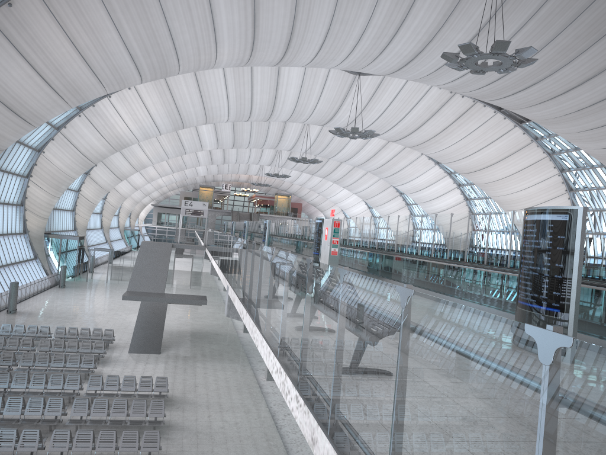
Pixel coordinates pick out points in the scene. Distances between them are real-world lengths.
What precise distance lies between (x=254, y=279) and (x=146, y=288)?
60.2 feet

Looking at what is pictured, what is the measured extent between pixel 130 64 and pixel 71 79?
2.92 meters

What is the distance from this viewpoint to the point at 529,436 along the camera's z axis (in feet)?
4.72

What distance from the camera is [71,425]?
15.4 metres

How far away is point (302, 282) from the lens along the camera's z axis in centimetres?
442

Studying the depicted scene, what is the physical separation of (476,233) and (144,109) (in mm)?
34372

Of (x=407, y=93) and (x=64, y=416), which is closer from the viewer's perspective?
(x=64, y=416)

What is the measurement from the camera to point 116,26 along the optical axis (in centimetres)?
2390

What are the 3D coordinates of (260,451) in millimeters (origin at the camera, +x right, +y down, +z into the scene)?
(-1210, 6318, 14804)

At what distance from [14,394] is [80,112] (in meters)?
27.8

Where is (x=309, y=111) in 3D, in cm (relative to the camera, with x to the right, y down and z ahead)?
(55, -1038, 4683)

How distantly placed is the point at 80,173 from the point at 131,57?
2252 cm

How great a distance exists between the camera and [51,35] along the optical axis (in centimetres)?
2305

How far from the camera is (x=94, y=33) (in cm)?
2381

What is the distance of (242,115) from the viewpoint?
47.1 metres

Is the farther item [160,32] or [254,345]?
[254,345]

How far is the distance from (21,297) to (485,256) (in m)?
33.0

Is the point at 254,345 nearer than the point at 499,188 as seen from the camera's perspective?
Yes

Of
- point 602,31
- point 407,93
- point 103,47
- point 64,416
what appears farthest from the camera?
point 407,93

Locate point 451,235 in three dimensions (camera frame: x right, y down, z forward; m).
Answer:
(4.18, 0.23, 14.81)

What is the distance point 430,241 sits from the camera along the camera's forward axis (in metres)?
16.0

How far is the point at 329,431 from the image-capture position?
3.26 m

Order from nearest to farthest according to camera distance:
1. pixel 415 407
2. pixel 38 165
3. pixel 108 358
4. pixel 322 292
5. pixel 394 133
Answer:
pixel 415 407, pixel 322 292, pixel 108 358, pixel 38 165, pixel 394 133
